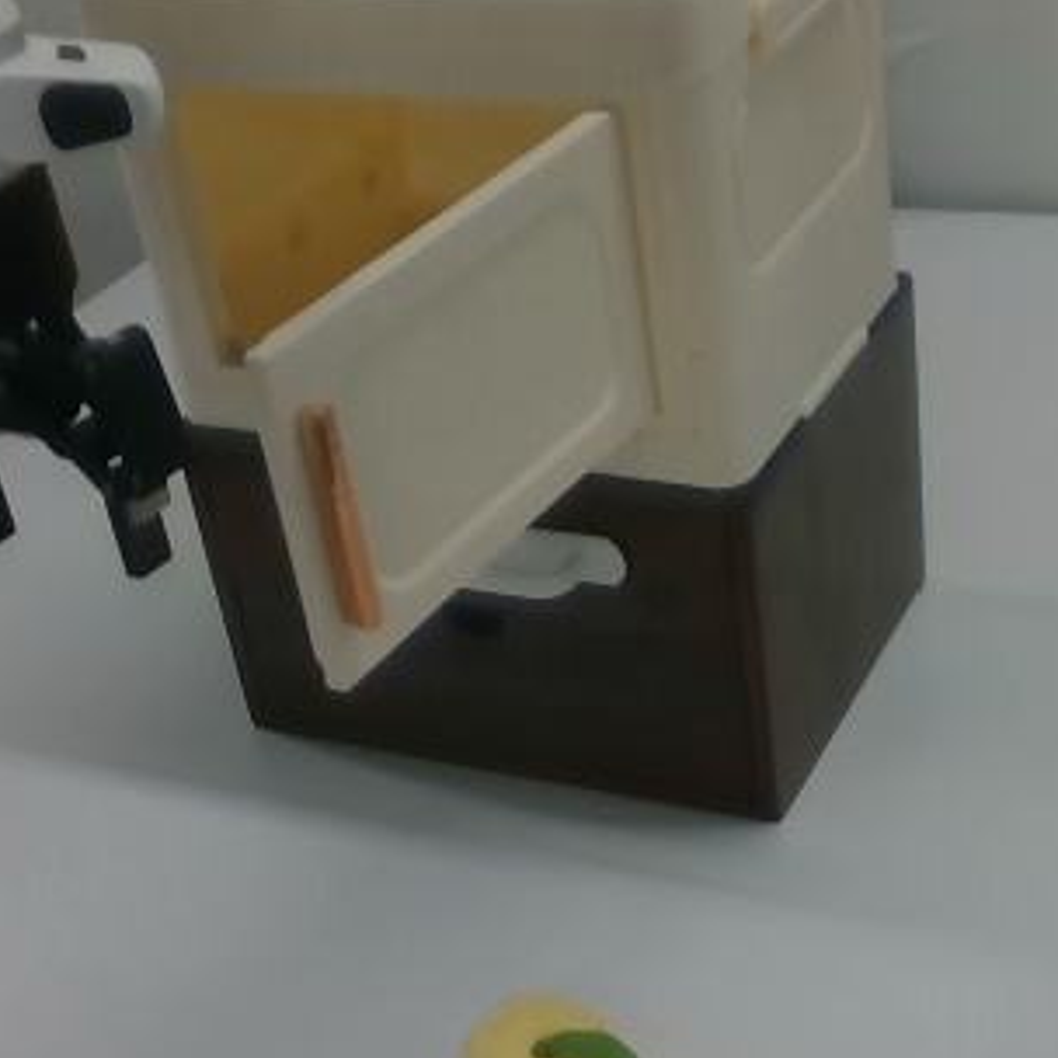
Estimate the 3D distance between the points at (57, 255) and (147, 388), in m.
0.06
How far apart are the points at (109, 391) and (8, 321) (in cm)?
4.6
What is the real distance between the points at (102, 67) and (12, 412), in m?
0.14
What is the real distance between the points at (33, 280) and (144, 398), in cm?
6.1
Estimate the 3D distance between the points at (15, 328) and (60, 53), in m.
0.11
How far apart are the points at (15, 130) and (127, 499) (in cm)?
15.1
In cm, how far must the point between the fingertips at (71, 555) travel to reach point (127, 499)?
6.3
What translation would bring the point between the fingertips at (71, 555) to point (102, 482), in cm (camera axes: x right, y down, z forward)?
2.6, -2.7, -5.6
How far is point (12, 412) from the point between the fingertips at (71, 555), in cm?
8.1
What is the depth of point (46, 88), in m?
0.78
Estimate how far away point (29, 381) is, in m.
0.83
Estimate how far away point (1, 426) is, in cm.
85.7
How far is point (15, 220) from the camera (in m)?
0.80
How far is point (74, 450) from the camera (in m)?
0.83
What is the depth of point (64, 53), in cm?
79.3
